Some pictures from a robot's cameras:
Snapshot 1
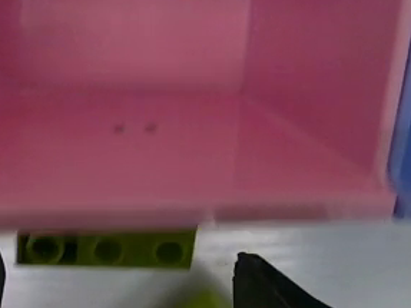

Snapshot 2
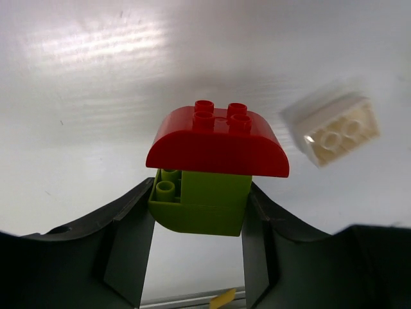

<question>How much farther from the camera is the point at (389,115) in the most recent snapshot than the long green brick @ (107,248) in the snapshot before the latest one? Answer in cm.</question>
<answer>4.9cm.</answer>
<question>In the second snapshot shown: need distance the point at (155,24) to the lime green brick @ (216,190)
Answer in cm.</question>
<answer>~11.1cm.</answer>
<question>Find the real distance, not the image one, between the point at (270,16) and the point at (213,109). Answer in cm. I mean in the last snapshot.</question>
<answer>~8.5cm.</answer>
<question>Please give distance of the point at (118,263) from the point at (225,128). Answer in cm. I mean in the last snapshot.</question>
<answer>~6.6cm.</answer>
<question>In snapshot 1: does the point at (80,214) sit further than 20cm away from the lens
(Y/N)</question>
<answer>N.</answer>
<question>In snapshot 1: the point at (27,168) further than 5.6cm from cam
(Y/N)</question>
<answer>Y.</answer>
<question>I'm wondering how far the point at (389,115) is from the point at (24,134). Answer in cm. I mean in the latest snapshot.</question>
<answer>~27.1cm.</answer>
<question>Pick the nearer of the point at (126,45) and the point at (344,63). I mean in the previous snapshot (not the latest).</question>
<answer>The point at (344,63).</answer>
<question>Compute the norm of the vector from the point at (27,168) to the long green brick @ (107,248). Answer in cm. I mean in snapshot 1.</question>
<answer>~5.6cm.</answer>
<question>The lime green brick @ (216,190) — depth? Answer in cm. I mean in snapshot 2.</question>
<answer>~11.6cm.</answer>
